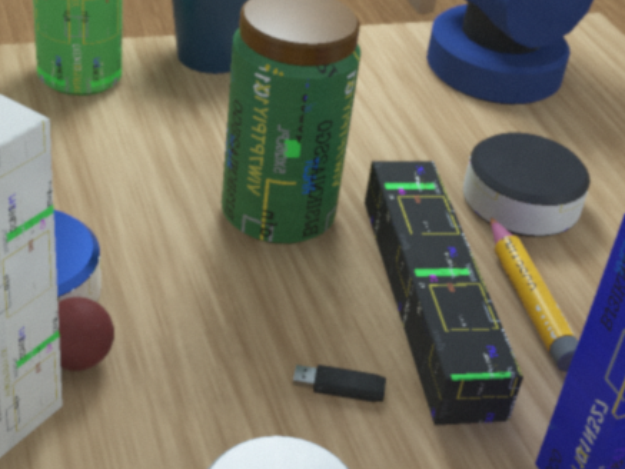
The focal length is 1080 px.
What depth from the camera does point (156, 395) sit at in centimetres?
59.0

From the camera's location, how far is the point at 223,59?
33.54 inches

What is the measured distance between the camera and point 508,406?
1.945 ft

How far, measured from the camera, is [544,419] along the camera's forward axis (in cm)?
60.6

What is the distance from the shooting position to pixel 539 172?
2.423 ft

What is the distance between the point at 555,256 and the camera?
28.51 inches

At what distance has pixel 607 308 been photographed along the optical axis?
497 millimetres

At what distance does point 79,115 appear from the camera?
31.23 inches
